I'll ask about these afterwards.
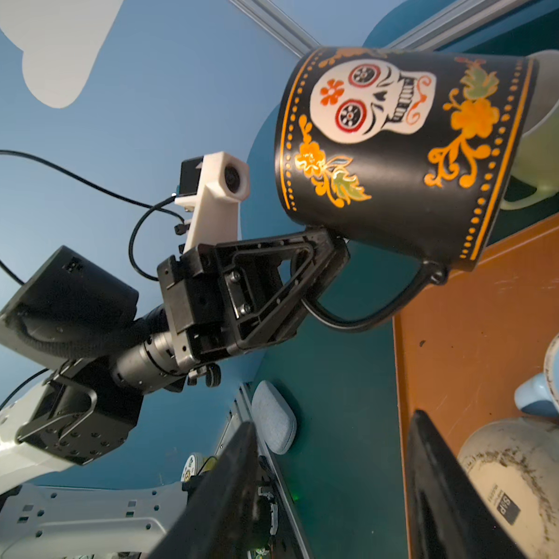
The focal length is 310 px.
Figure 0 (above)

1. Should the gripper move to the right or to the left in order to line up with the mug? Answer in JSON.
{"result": "right"}
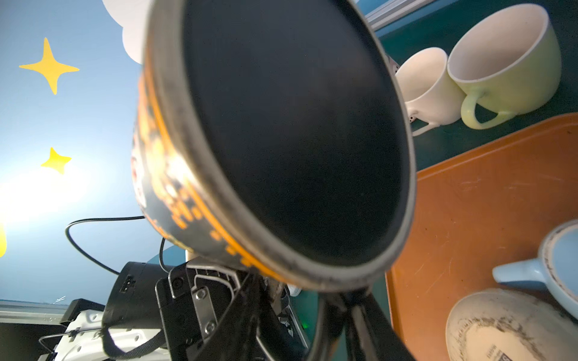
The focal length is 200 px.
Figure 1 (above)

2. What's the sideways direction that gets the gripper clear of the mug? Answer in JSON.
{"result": "left"}
